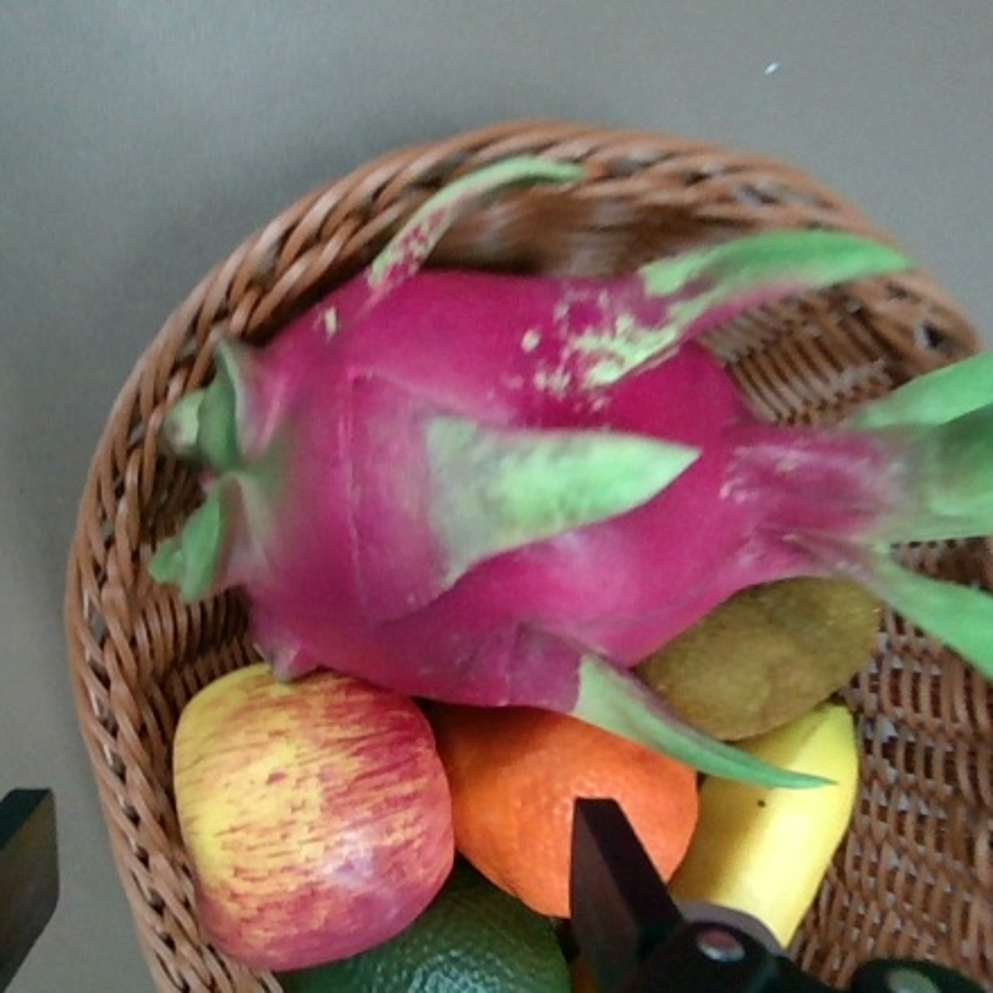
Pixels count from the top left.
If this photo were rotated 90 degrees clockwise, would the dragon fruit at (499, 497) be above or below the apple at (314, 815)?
Below
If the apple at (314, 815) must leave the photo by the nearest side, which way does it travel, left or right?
Left
